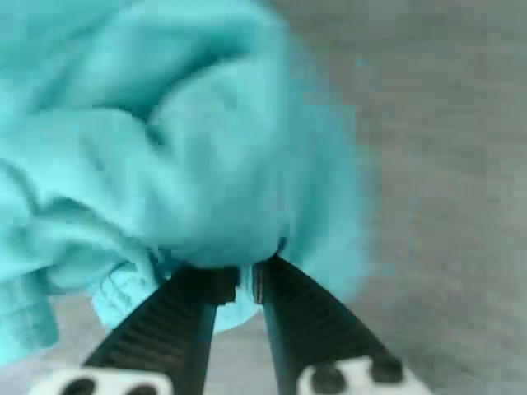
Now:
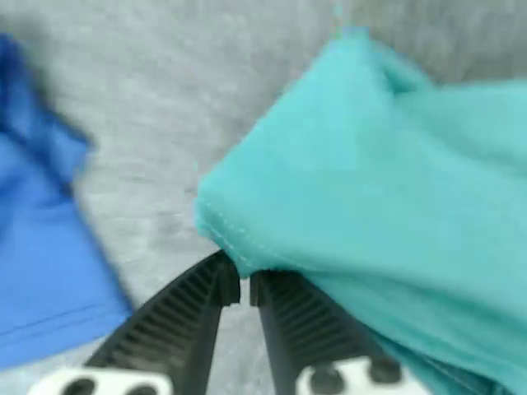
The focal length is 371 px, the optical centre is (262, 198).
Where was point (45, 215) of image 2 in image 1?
out of view
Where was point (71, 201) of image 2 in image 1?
out of view
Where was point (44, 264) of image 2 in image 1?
out of view
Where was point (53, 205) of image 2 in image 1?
out of view
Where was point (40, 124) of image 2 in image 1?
out of view
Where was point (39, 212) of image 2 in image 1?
out of view
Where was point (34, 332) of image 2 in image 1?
out of view
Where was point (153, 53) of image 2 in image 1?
out of view
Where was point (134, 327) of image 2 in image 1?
on the gripper
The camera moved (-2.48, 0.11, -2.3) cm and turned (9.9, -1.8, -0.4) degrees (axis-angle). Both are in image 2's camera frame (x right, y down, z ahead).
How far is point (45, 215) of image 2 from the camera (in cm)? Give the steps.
Match in image 1: out of view, so can't triangulate
Depth ≈ 17.1 cm
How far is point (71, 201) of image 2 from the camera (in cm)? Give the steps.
Match in image 1: out of view, so can't triangulate
Depth ≈ 17.3 cm
